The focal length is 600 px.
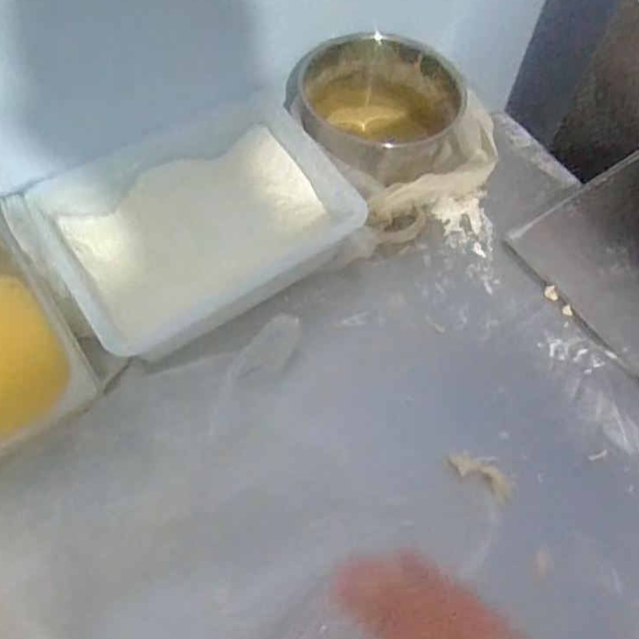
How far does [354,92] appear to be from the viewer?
0.798 metres

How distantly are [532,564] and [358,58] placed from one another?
2.071ft

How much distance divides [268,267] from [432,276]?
0.204 meters

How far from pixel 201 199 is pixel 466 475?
44.3 centimetres

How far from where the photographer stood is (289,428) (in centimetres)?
62.3

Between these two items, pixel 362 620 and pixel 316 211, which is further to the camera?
pixel 316 211

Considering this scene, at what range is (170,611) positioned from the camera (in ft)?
1.760

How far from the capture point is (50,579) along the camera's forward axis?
0.514 m

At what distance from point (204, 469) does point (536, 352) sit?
0.392m

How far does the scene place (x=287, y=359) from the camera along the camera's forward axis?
2.138 feet

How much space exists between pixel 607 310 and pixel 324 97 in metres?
0.443

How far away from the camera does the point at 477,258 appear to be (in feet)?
2.431

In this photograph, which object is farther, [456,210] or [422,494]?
[456,210]

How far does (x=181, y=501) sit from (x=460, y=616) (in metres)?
0.286

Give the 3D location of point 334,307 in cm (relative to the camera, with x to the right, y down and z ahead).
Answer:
(1.7, -1.4, 69.6)

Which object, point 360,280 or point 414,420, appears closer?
point 414,420

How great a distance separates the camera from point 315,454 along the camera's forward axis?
61.9cm

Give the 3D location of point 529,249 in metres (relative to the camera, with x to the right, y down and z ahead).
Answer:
(0.267, -0.089, 0.759)

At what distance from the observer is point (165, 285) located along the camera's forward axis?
2.170 feet

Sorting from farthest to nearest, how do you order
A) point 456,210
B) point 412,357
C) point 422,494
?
point 456,210
point 412,357
point 422,494

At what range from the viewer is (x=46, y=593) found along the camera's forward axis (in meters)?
0.510

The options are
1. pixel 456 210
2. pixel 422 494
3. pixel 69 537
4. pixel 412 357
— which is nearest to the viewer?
pixel 69 537

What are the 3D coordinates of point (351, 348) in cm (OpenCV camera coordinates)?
(3.7, 3.3, 67.8)
